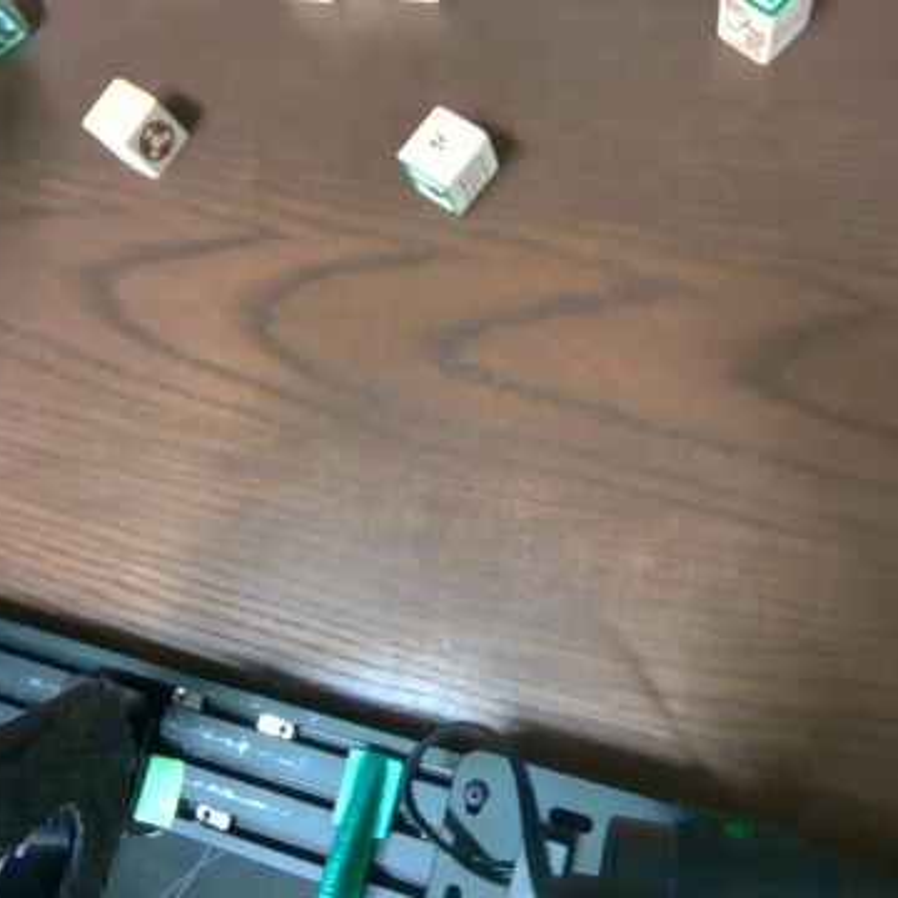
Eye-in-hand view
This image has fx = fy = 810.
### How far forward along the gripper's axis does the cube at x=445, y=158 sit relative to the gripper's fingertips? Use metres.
0.307

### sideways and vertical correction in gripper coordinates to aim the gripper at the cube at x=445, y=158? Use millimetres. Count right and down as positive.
[-31, -38]

